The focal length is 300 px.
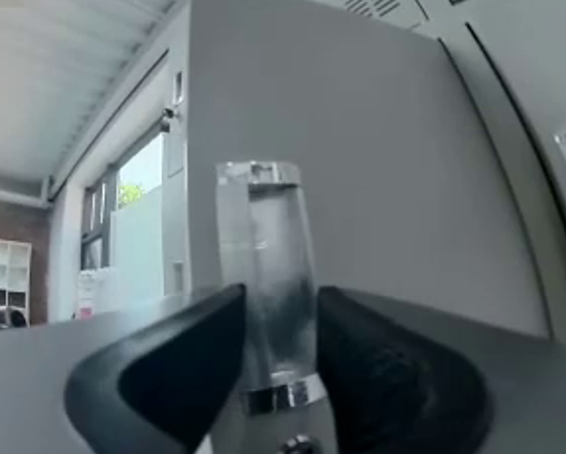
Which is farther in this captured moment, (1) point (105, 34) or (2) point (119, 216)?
(2) point (119, 216)

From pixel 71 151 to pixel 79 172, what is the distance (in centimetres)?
28.4

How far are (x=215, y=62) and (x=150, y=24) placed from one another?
2.21m

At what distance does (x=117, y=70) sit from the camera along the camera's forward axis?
6.631 feet

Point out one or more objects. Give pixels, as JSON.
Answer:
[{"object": "clear door handle", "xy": [267, 227]}]

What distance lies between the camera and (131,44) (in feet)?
5.87

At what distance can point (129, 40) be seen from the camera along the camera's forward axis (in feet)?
5.73

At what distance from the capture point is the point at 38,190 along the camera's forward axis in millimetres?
3697

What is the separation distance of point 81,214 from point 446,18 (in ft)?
14.15

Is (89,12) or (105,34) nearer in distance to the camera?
(89,12)

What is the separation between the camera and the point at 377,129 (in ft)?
0.52

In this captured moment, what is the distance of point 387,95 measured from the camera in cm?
16.8

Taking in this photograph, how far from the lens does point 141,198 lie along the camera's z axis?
8.199ft

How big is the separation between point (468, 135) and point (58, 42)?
2.59 m

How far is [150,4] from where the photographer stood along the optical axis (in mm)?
1491

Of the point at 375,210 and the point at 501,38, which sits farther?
the point at 501,38

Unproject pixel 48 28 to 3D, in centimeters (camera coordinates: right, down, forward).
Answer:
(-170.0, -127.6, 144.1)

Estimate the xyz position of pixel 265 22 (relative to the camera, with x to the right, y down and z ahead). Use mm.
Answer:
(-10, -114, 141)
